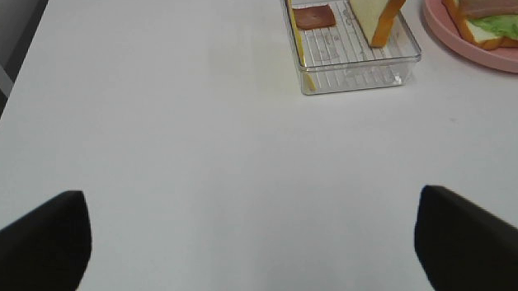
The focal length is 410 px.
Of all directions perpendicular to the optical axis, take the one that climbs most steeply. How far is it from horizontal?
Roughly 35 degrees.

